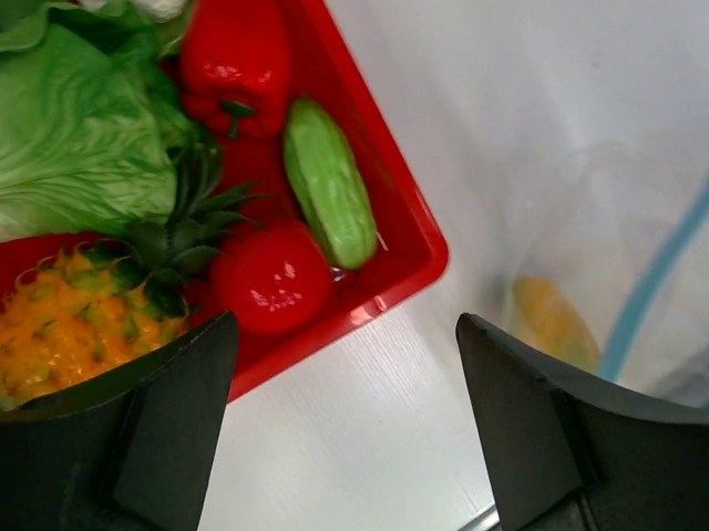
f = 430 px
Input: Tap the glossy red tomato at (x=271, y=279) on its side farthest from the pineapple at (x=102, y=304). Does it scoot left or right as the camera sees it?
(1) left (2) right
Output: (1)
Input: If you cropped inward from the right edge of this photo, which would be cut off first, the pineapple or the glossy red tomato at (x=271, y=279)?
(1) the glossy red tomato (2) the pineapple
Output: (1)
